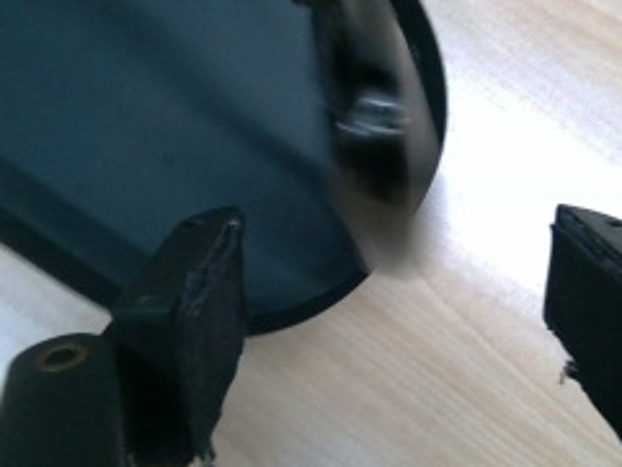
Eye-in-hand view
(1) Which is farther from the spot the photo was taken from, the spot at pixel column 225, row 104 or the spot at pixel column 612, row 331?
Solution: The spot at pixel column 225, row 104.
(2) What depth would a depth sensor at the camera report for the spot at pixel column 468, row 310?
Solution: 214 mm.
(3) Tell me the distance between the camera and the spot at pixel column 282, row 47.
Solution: 212 mm.
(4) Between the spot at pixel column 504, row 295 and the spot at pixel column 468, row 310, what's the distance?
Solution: 15 mm.
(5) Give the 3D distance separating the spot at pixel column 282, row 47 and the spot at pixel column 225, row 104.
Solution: 30 mm.
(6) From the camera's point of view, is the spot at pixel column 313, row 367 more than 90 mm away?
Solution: Yes.
